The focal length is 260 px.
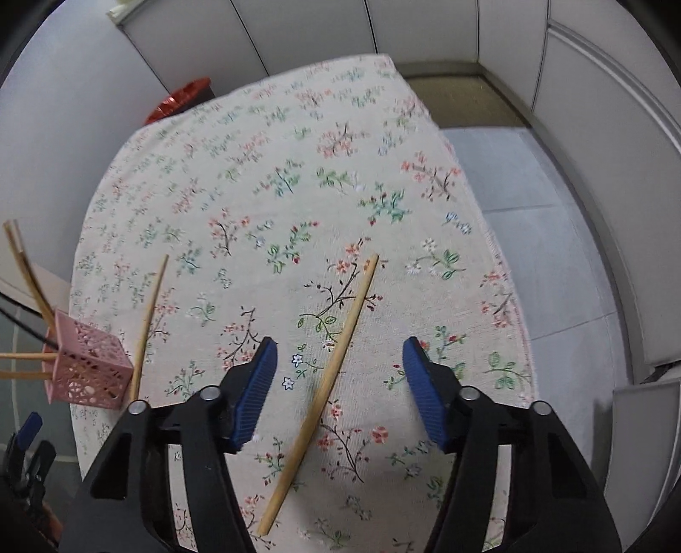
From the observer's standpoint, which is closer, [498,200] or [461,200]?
[461,200]

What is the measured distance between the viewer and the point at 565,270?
1.370 feet

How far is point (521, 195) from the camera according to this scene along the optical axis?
505 mm

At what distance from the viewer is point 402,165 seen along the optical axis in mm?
214

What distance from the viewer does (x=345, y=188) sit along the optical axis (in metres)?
0.220

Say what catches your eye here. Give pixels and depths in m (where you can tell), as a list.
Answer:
- basket (85,370)
- loose chopstick (353,306): 0.175 m

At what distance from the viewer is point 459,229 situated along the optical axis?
17.8 cm

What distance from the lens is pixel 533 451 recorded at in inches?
1.85

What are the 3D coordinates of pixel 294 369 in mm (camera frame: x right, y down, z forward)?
(-31, 62, 171)

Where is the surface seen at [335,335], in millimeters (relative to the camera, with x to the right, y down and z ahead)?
(-3, 39, 173)

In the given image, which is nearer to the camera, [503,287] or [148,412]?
[148,412]

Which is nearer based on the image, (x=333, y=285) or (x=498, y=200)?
(x=333, y=285)

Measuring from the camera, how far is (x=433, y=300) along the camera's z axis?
165 mm

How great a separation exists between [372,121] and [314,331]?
0.223 m

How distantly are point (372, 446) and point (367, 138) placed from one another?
0.264 m

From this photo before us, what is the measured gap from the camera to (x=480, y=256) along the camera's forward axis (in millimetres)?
166

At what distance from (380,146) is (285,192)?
10.2cm

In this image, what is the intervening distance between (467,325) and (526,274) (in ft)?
1.380
